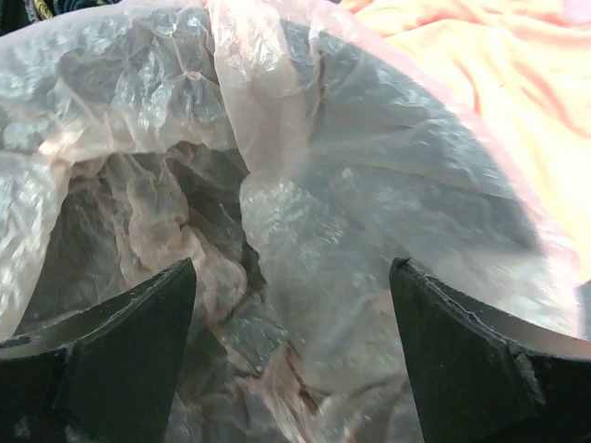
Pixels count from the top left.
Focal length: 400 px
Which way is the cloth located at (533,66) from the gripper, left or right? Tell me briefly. To grasp the cloth located at (533,66), the jaws have to slide right.
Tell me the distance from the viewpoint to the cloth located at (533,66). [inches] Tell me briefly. The camera is separated from the cloth located at (533,66) by 16.5 in.
